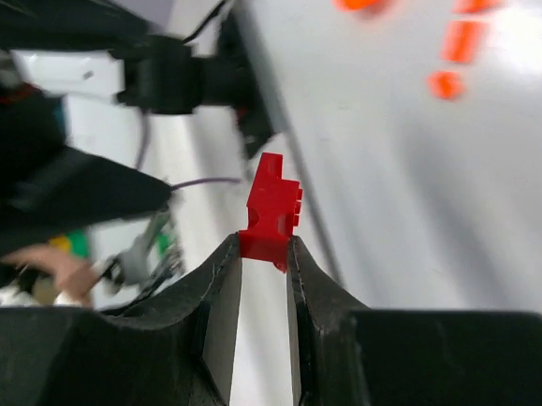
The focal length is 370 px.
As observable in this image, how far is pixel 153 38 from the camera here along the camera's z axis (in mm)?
399

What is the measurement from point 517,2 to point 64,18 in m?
0.224

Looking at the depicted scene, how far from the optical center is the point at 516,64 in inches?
7.88

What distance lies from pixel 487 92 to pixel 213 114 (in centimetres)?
42.4

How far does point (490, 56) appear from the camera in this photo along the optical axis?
0.211 meters

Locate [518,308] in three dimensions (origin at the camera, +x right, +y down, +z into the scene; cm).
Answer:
(14.7, 6.3, 21.5)

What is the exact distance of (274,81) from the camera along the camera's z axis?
40.8 centimetres

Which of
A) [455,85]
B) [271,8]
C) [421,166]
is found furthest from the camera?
[271,8]

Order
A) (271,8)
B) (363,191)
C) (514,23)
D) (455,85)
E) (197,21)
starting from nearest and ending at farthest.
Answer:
(514,23) < (455,85) < (363,191) < (271,8) < (197,21)

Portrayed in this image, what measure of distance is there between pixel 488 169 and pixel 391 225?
0.088m

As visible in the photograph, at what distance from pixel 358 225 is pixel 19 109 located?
255mm

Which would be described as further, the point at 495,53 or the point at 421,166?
the point at 421,166

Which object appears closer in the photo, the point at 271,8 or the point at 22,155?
the point at 22,155

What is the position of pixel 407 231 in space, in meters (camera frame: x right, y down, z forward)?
(0.104, 0.022, 0.277)

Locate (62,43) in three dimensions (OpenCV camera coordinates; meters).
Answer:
(-0.075, -0.058, 0.132)

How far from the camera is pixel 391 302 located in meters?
0.299

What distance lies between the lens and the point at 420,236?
0.268 metres

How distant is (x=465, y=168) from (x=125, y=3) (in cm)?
67.9

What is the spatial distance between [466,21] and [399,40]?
5.1 cm

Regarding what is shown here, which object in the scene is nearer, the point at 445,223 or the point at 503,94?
the point at 503,94

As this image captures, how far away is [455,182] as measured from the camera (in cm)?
23.9

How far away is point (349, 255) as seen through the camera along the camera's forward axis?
1.105ft

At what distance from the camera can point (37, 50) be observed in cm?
13.2
